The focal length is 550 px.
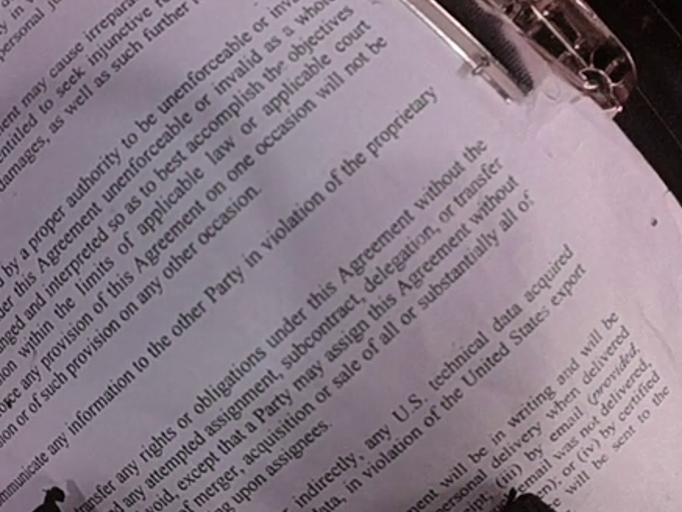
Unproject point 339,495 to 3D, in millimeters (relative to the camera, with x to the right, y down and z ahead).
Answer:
(0, 45, 98)

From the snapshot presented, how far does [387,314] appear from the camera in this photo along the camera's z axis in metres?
0.099

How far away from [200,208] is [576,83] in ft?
0.257

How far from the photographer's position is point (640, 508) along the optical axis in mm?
104

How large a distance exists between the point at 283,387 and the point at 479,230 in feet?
0.151

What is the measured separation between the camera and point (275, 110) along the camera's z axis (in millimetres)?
97

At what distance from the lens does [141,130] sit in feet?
0.312

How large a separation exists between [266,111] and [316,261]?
29 mm

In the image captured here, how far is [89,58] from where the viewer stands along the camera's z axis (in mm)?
94

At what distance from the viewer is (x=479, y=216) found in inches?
3.96

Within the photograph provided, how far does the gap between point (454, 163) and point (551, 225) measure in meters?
0.023

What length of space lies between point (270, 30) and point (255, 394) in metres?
0.068

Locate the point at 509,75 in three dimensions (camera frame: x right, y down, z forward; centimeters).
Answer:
(3.4, -3.5, 10.1)

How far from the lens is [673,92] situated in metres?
0.105

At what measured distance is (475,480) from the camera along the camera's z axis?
100mm

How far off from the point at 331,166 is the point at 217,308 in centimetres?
3.3

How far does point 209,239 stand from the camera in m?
0.096

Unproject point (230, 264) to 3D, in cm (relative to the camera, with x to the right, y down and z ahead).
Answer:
(-2.0, 0.2, 9.7)
